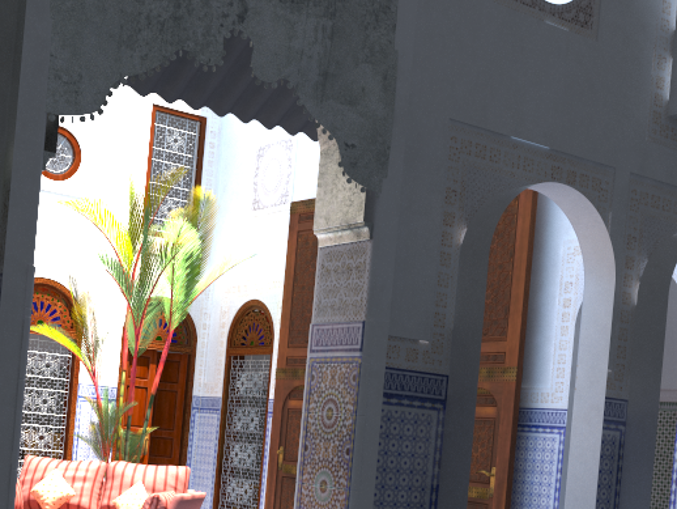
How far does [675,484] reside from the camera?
525cm

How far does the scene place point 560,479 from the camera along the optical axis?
5777mm

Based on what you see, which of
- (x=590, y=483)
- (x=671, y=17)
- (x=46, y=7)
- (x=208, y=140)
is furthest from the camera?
(x=208, y=140)

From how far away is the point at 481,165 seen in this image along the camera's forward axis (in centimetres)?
425

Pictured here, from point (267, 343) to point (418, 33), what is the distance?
436cm

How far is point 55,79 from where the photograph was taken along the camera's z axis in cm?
298

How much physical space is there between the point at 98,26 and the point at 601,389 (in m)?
2.35

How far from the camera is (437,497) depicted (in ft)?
13.2

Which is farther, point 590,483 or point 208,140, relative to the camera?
point 208,140

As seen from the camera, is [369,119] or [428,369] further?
[428,369]

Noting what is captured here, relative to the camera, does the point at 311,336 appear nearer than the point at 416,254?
Yes

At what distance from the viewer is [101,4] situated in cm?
306

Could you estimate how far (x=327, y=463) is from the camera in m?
3.56

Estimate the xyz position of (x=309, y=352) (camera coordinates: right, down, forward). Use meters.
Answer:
(-0.10, 0.32, 3.74)

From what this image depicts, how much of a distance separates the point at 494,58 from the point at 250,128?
182 inches

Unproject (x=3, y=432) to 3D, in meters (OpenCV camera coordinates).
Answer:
(-0.84, 0.44, 2.79)

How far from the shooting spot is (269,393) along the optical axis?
7.99 metres

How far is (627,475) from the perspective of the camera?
4.58m

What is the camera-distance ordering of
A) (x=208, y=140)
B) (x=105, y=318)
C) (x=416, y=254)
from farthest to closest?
(x=208, y=140) > (x=105, y=318) > (x=416, y=254)

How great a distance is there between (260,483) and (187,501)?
4.53 feet

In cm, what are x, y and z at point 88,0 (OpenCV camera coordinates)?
(-65, -65, 304)

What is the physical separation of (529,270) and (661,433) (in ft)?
8.74

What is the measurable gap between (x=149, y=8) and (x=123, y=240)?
4638mm
